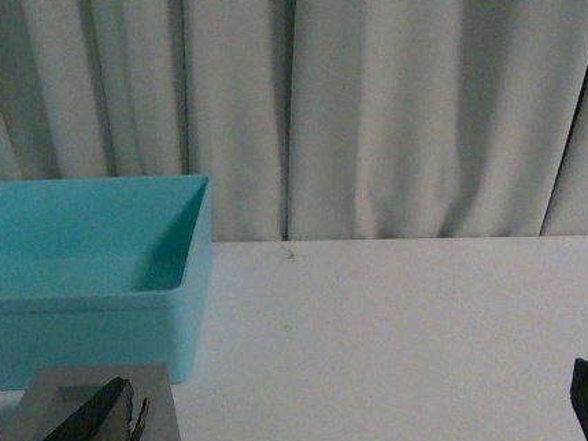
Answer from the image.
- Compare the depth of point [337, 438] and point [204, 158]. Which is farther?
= point [204, 158]
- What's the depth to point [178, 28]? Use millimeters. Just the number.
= 571
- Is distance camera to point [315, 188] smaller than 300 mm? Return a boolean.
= false
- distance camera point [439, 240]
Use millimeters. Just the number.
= 697
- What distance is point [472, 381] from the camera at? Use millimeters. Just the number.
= 469
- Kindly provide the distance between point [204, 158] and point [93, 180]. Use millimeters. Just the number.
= 127
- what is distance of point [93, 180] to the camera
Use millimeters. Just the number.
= 614
